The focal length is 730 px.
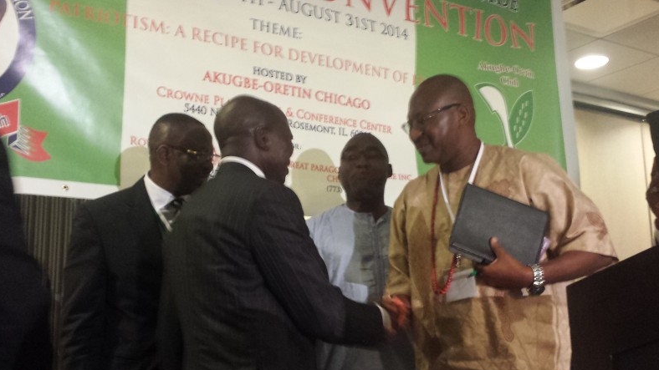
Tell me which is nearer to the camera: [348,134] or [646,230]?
[348,134]

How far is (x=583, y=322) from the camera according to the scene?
3.93ft

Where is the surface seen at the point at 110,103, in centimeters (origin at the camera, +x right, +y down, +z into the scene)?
(-79, -30, 264)

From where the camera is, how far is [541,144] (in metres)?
3.59

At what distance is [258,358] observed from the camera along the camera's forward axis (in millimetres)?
1906

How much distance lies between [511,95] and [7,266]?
2.78m

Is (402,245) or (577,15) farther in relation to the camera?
(577,15)

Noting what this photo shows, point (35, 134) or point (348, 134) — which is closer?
point (35, 134)

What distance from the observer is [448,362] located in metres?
2.14

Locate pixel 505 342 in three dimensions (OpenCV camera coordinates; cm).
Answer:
(50, 45, 206)

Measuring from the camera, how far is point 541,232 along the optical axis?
205 centimetres

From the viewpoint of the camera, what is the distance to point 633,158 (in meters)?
6.87

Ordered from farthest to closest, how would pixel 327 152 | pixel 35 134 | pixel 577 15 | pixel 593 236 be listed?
pixel 577 15, pixel 327 152, pixel 35 134, pixel 593 236

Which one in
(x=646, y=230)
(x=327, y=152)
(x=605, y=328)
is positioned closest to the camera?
(x=605, y=328)

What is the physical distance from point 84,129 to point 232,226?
91 cm

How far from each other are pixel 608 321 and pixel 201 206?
1.20m

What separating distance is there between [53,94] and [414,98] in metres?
1.25

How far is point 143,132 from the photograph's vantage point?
2677 millimetres

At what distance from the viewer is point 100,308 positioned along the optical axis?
2.33 meters

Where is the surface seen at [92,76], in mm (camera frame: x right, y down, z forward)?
(-853, -391, 2616)

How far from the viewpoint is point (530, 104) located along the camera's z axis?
3.62 metres

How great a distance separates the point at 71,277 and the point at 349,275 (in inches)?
41.0

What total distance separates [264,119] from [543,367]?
1096 millimetres
